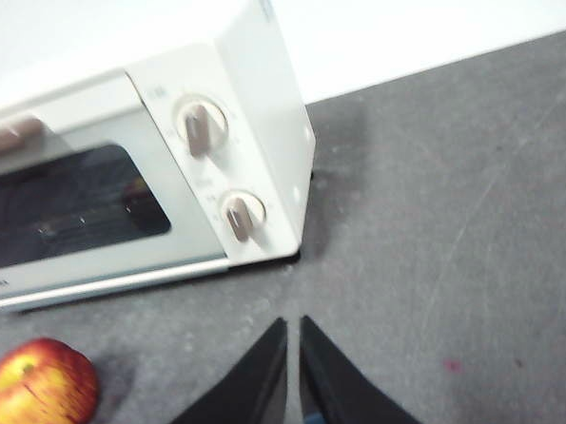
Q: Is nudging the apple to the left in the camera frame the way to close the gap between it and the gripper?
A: No.
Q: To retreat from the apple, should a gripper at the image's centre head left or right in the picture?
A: Right.
